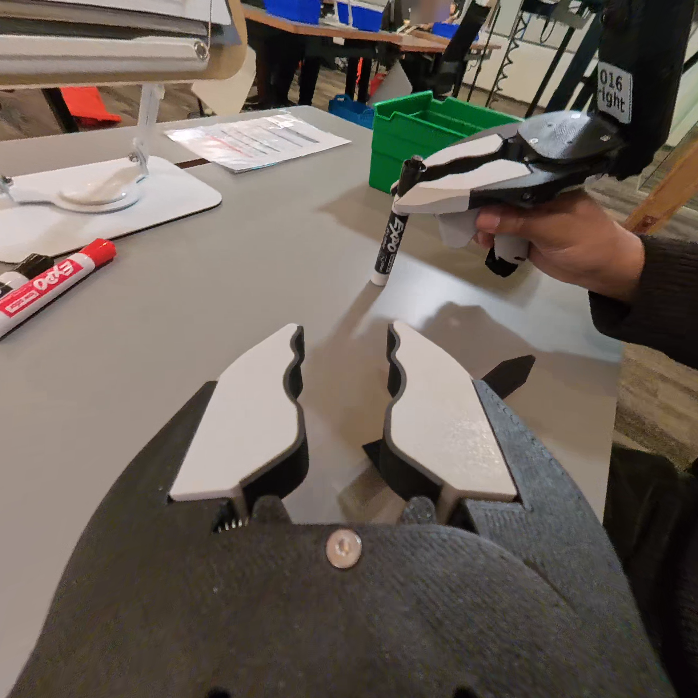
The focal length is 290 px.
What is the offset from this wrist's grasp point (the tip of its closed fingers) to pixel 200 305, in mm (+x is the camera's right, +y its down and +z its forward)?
(-129, -30, 114)

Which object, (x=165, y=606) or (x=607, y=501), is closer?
(x=165, y=606)

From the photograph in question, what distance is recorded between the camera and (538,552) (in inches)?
2.09

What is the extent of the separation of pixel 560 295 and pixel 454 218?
8.34 inches

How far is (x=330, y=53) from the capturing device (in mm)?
1951

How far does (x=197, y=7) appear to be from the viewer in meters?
0.250

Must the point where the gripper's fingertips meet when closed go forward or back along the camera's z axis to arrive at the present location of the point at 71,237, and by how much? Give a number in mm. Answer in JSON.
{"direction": "forward", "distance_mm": 138}

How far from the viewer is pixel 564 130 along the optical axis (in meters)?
0.211

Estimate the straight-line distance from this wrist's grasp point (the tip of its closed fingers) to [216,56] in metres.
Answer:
0.328

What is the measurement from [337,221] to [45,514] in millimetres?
375

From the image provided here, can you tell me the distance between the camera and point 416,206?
225mm

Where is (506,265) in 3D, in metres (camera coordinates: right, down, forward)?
(0.160, -0.085, 0.298)

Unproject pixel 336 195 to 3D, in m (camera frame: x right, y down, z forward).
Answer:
(-0.019, -0.228, 0.435)

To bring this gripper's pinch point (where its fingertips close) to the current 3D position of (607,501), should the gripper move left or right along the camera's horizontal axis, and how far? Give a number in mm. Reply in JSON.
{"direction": "right", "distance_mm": 244}

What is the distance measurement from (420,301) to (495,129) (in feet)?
0.501

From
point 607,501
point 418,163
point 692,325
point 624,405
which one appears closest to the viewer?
point 418,163

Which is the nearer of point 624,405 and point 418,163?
point 418,163

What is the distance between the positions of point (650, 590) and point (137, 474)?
345 mm

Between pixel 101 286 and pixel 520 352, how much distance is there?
38.4 centimetres

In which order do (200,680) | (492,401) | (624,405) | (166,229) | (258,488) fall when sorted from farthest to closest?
(624,405) > (166,229) > (492,401) > (258,488) > (200,680)

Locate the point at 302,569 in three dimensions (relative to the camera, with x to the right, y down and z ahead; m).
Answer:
(-0.008, 0.036, 0.047)

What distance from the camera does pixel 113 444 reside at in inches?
6.96

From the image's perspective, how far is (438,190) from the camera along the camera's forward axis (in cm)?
21.5

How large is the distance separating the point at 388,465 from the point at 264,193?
0.429 meters

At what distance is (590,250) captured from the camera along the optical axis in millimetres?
236

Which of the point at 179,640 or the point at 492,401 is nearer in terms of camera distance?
the point at 179,640

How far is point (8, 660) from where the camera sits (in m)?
0.120
